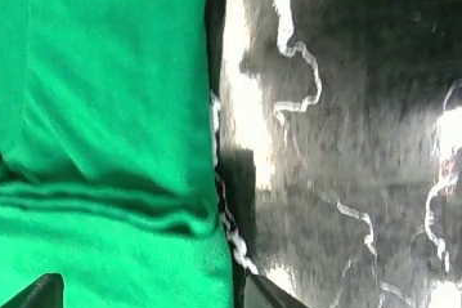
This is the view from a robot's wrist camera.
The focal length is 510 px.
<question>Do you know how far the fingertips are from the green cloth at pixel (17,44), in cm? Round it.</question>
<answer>About 11 cm.</answer>
